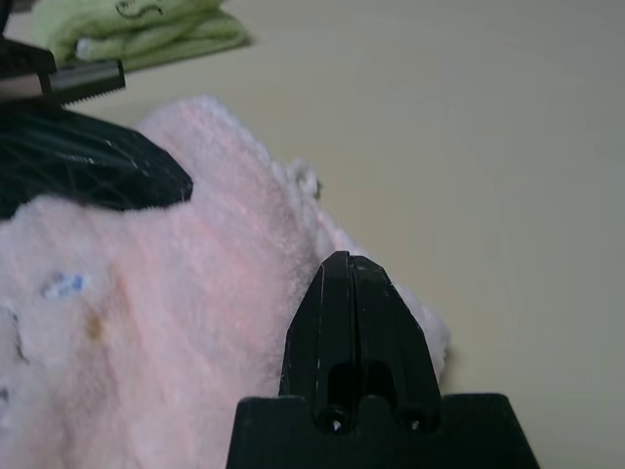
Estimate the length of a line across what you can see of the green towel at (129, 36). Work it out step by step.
True span ≈ 18.8 cm
Opposite edges: (31, 36), (249, 36)
Span in pixels = 249 - 31 = 218 px
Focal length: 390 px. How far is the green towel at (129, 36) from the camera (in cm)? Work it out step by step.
Distance = focal length × true span / span in pixels = 390 × 18.8 / 218 = 33.6 cm
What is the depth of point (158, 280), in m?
0.118
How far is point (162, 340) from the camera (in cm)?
10.4
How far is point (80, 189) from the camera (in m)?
0.154
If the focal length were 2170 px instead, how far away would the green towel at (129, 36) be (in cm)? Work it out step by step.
Distance = focal length × true span / span in pixels = 2170 × 18.8 / 218 = 187.1 cm
